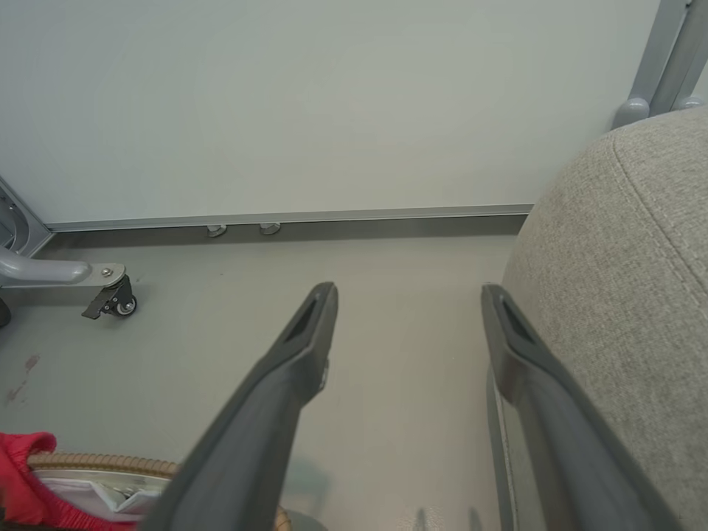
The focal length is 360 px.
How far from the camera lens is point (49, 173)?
1.998 feet

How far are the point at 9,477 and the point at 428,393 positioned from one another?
38.2 cm

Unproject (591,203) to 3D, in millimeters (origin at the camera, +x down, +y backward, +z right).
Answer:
(-34, -184, 130)

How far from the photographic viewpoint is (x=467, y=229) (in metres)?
0.625

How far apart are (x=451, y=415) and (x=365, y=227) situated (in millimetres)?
370

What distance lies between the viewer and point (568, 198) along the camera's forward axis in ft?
0.667

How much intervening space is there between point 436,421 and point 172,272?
0.516 meters

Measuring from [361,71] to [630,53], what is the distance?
31.4 centimetres

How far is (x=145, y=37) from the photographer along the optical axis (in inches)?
17.35

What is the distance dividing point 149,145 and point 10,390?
1.335 ft

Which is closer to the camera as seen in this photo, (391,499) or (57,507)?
(57,507)

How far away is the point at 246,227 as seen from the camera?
2.402 ft

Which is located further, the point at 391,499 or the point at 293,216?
the point at 293,216

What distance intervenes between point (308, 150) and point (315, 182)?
0.174 feet

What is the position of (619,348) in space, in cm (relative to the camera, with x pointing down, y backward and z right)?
(3.4, -13.6, 10.9)

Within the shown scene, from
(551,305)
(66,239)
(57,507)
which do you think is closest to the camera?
(551,305)

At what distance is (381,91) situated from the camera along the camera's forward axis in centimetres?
44.9

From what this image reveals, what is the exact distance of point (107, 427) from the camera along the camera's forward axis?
0.488 meters

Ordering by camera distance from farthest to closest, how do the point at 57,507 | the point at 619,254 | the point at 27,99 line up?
the point at 27,99
the point at 57,507
the point at 619,254

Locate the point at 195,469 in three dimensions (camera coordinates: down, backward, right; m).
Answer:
(0.033, -0.062, -0.026)

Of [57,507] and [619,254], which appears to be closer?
[619,254]

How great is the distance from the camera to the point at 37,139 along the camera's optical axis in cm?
56.4

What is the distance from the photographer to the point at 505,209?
0.548 meters
